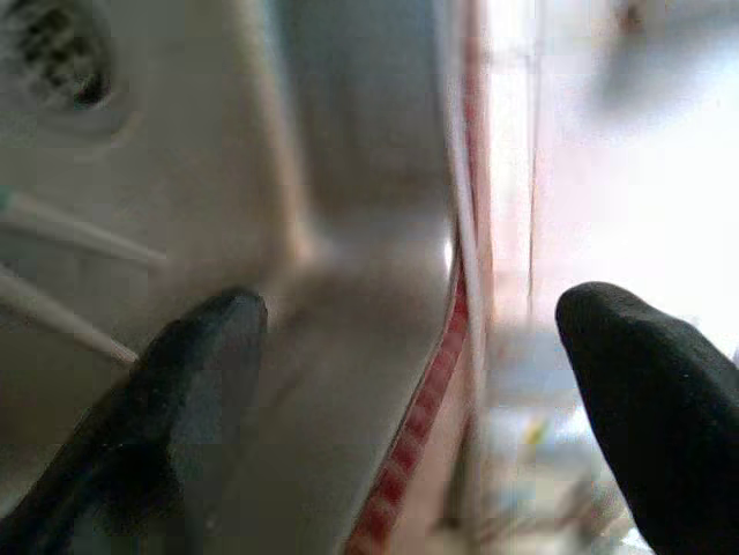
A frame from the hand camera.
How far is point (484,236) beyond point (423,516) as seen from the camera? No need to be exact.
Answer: Subtracting the depth of point (423,516) from that of point (484,236) gives 107 mm.
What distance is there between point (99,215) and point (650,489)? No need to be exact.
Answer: Point (99,215) and point (650,489) are 250 mm apart.
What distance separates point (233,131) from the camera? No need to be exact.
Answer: Point (233,131) has a depth from the camera of 314 mm.
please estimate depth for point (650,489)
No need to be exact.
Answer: Judging by eye, point (650,489) is 70 mm from the camera.
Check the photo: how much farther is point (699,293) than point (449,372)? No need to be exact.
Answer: The camera's distance to point (699,293) is greater than its distance to point (449,372) by 78 mm.
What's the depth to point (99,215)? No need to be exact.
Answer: The range from the camera to point (99,215) is 237 mm.
